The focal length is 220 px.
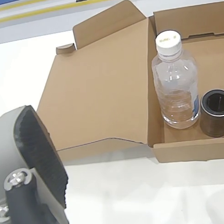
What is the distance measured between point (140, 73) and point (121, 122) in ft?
0.329

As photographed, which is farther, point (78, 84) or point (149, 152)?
point (78, 84)

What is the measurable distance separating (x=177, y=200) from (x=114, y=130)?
0.145 metres

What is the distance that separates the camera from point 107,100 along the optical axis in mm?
408

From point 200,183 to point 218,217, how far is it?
5.4 centimetres

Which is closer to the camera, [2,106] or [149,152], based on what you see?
[149,152]

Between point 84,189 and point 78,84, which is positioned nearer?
point 84,189

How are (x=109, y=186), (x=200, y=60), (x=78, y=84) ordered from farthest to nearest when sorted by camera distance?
(x=78, y=84) > (x=200, y=60) > (x=109, y=186)

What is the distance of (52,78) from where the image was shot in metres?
0.553

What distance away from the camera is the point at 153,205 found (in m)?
0.329

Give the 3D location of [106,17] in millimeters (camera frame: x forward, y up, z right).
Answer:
(505, 215, -13)

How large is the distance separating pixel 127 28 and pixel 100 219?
15.30 inches

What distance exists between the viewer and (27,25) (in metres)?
2.477

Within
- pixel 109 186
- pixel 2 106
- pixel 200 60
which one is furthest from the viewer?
pixel 2 106

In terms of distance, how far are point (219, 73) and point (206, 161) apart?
0.186 meters

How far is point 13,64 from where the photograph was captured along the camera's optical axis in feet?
2.129

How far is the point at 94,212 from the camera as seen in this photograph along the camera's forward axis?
356 millimetres

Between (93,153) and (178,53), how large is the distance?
192mm

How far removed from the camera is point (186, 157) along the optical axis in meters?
0.334

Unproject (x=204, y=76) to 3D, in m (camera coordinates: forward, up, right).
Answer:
(0.418, 0.072, 0.185)

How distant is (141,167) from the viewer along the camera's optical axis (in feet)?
1.208

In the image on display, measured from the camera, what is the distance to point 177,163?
0.351m

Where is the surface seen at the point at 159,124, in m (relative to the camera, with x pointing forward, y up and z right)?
(0.377, -0.021, 0.083)
